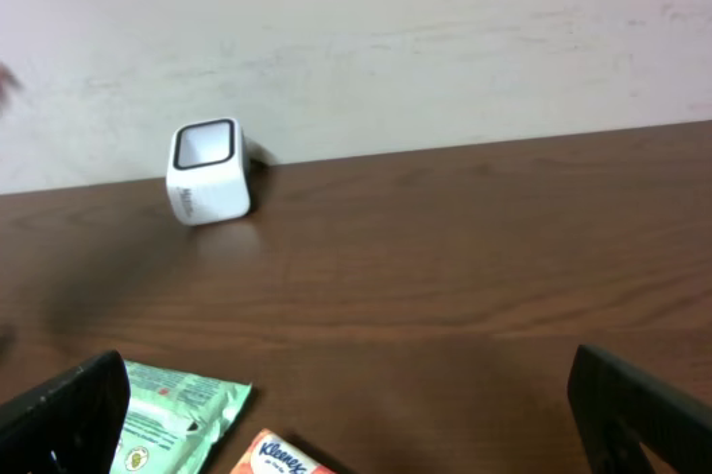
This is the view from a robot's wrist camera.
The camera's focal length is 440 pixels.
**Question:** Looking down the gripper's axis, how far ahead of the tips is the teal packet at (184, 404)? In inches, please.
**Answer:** Something like 4.9 in.

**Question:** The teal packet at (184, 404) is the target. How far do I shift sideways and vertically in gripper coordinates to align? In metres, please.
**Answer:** Move the gripper 0.098 m to the left and 0.135 m down.

